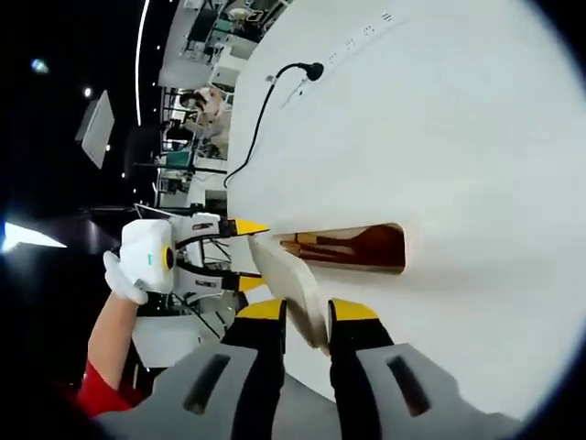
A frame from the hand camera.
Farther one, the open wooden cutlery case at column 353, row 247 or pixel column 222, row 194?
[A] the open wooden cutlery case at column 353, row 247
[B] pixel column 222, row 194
B

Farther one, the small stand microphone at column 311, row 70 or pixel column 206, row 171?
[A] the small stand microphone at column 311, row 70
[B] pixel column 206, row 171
B

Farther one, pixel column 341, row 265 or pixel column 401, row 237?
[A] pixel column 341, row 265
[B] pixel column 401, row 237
A

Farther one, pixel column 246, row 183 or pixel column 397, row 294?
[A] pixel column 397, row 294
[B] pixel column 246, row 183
B

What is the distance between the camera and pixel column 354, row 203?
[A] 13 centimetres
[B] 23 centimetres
B

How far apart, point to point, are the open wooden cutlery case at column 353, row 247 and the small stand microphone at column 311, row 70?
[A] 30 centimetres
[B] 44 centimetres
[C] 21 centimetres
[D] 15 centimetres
A

